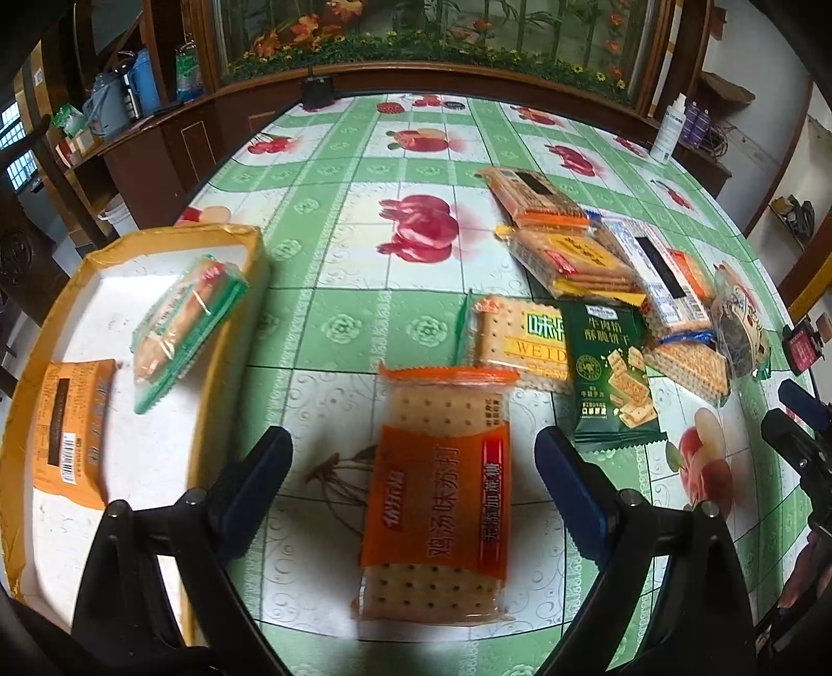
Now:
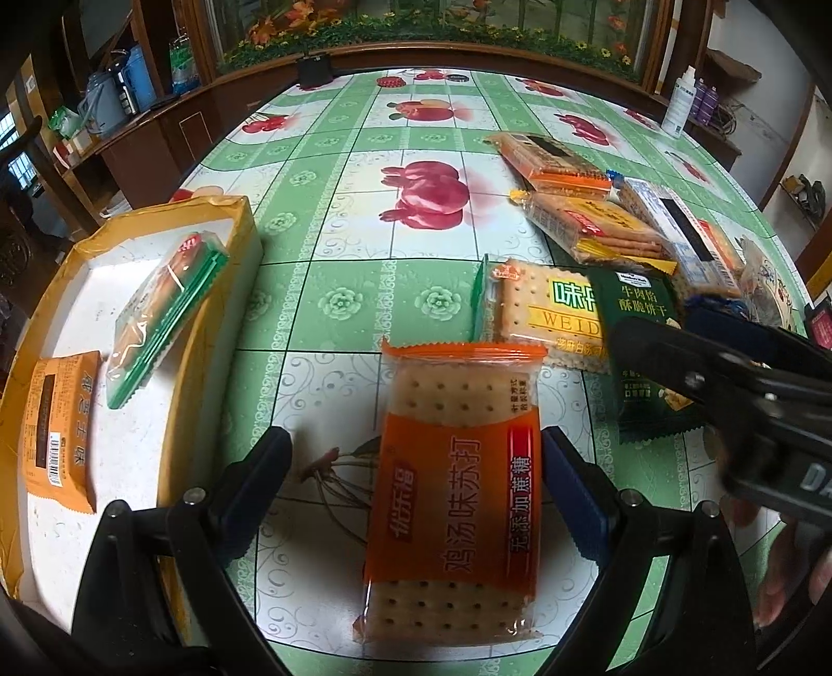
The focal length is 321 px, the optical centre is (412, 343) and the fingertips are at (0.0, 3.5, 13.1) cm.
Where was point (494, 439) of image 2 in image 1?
[470, 448]
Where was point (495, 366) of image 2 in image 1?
[474, 388]
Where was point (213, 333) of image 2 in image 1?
[231, 351]
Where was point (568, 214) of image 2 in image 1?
[546, 254]
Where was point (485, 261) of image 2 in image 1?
[469, 294]
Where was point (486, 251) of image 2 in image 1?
[471, 286]
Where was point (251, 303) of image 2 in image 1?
[261, 324]
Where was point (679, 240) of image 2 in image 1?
[652, 279]
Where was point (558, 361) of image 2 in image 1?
[530, 384]
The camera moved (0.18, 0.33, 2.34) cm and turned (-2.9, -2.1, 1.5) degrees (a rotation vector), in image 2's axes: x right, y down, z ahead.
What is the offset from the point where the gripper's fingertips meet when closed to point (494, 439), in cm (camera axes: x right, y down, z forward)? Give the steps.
Match in image 1: (470, 448)
Lens distortion: small
Corrected for the turn = (470, 448) rotated by (2.9, 2.1, -1.5) degrees = (484, 429)
Parallax in x = 484 - 494 = -10 px
Pixels from centre = 484 - 412 = 72 px
Depth = (focal length * move right - pixels from centre * move ahead) / parallax = (321 * 0.18 - 72 * 2.34) / (-10) = (57.78 - 168.48) / (-10) = -110.7 / (-10) = 11.1 cm
Right of the camera ~ 2.9 cm
Down from the camera ~ 3.5 cm
From the fingertips = (right, down, depth) - fingertips = (2.9, 3.5, 11.1) - (0.0, 3.5, 13.1) = (2.9, 0.0, -2.0) cm
Between the fingers? maybe
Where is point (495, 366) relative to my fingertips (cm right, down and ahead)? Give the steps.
Match in image 1: (474, 388)
Lens distortion: small
Corrected for the turn = (474, 388) rotated by (2.9, 2.1, -1.5) degrees = (487, 370)
Parallax in x = 487 - 495 = -8 px, too small to triangulate
Estimated depth ~ 11.7 cm
Right of the camera = (x - centre x) * depth / focal length = (495 - 412) * 11.7 / 321 = 3.0 cm
Down from the camera = (y - centre y) * depth / focal length = (366 - 343) * 11.7 / 321 = 0.8 cm
From the fingertips = (right, down, depth) - fingertips = (3.0, 0.8, 11.7) - (0.0, 3.5, 13.1) = (3.0, -2.7, -1.4) cm
Between the fingers? no
